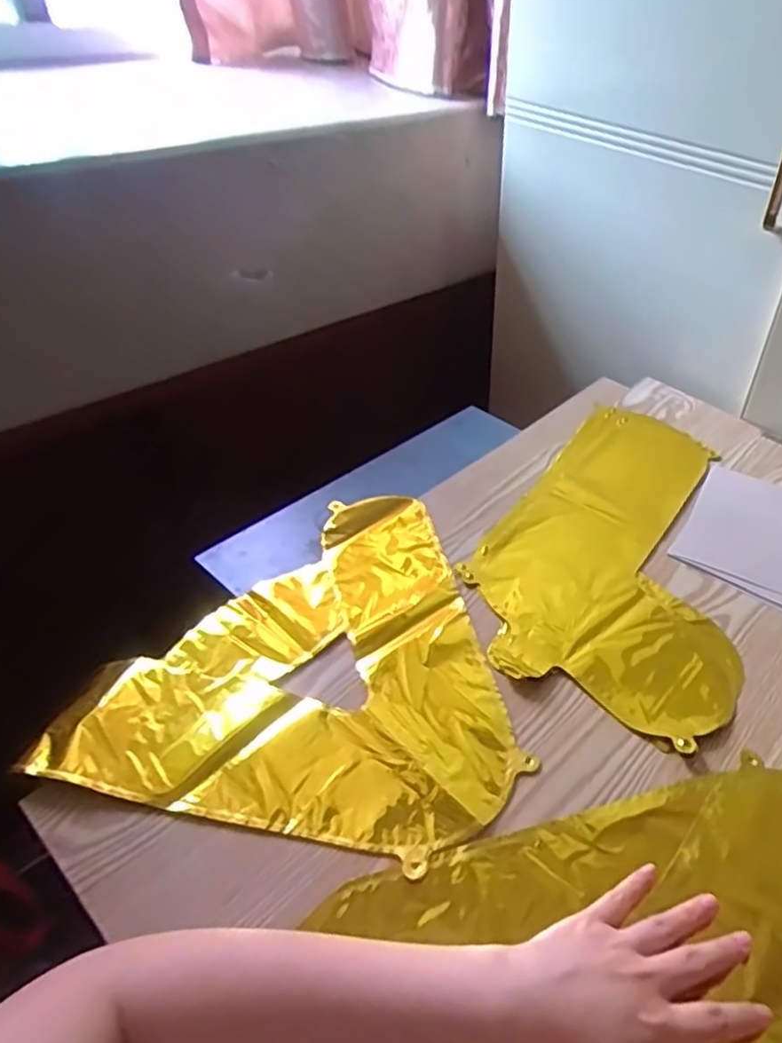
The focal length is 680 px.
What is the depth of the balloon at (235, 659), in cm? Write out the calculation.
Edge pixels: (33, 776), (417, 502)
True size ≈ 39.0 cm
Size in the image = √((417 - 33)² + (776 - 502)²) = 472 px
Distance from the camera = focal length × true size / size in the image = 680 × 39.0 / 472 = 56.2 cm
